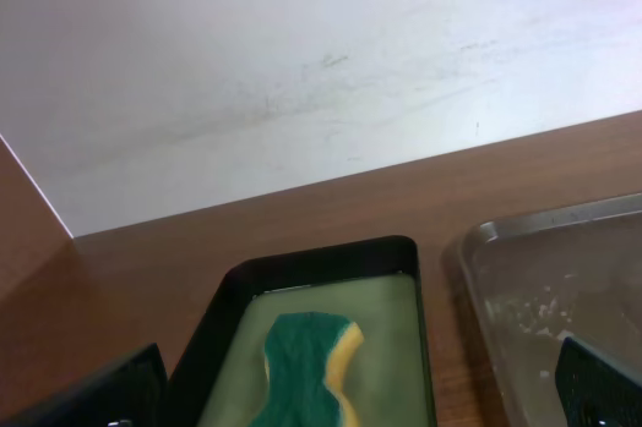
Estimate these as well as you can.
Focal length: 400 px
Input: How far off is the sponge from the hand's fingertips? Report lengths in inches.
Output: 8.3 in
